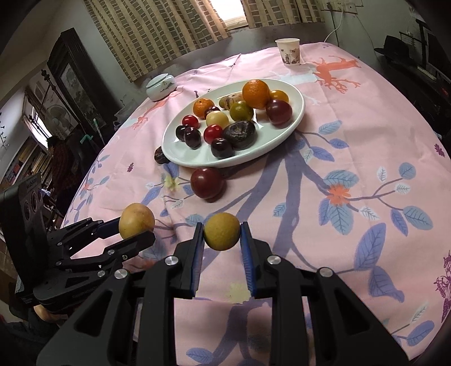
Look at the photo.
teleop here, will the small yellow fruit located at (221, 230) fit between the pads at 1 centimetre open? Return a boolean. False
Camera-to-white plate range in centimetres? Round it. Looks like 24 centimetres.
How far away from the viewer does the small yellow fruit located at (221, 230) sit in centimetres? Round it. Close to 11 centimetres.
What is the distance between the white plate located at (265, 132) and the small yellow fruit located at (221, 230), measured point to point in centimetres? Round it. Looks like 18 centimetres.
